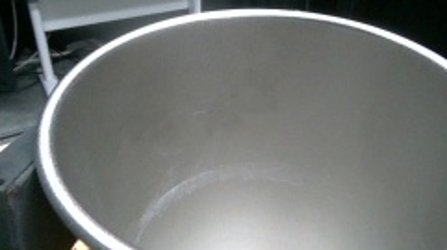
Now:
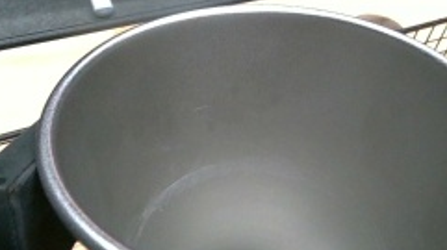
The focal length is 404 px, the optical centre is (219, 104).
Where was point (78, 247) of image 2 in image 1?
out of view
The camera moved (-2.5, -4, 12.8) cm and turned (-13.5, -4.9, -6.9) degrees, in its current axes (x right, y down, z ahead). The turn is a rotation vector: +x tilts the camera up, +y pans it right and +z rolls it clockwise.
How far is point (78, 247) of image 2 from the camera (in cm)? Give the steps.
In image 1: out of view, so can't triangulate
Depth ≈ 20.7 cm
